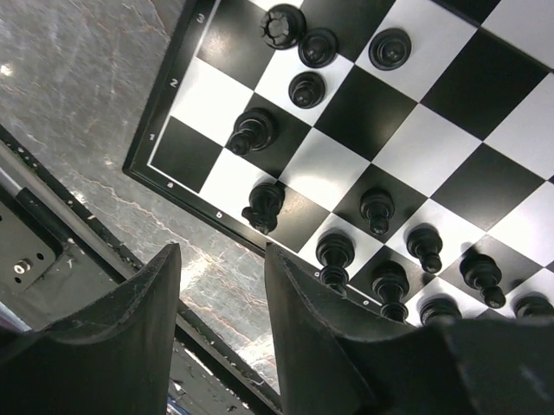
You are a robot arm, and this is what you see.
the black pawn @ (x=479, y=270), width approximately 14 mm
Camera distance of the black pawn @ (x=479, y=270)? approximately 175 mm
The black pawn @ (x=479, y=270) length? approximately 24 mm
